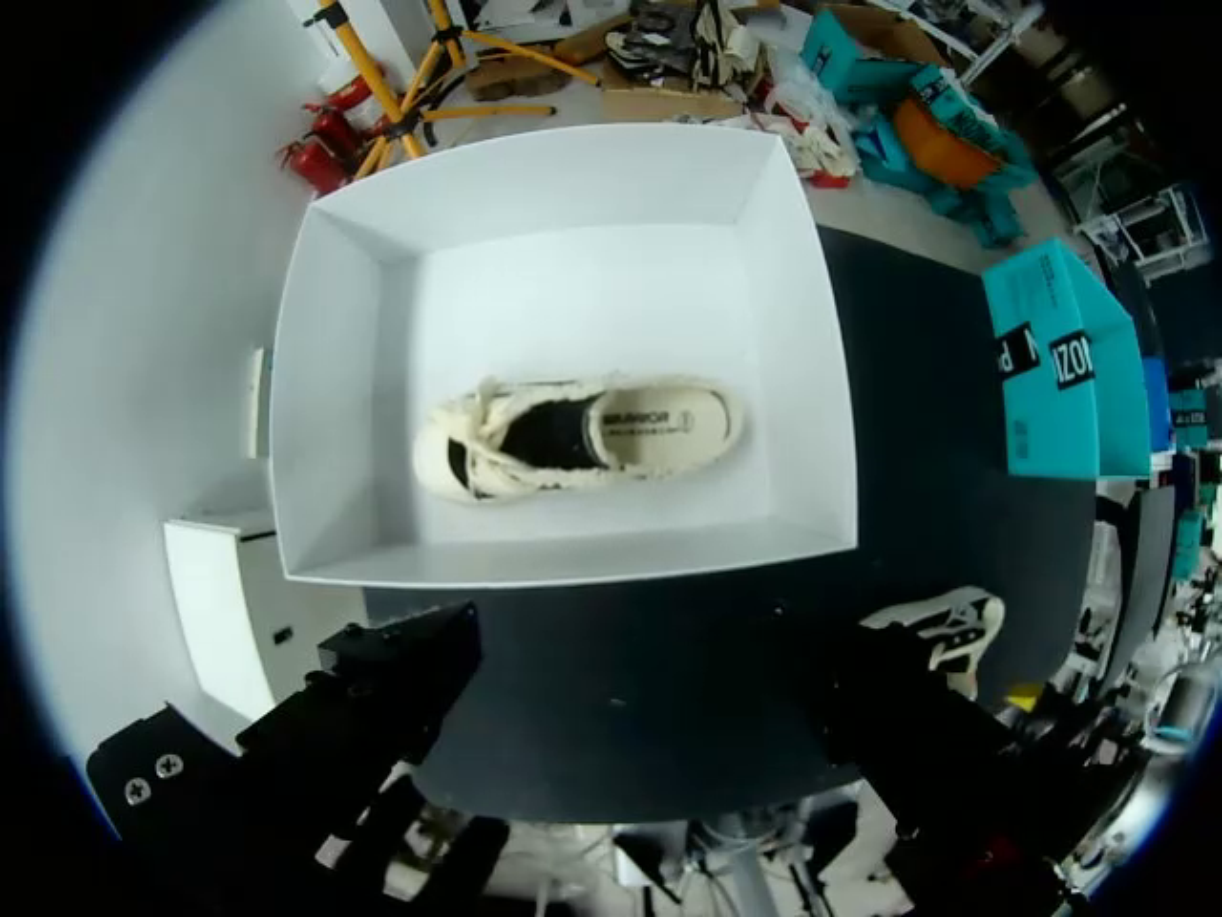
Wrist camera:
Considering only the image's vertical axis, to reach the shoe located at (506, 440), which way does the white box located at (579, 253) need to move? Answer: down
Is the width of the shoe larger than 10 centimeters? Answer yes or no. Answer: no
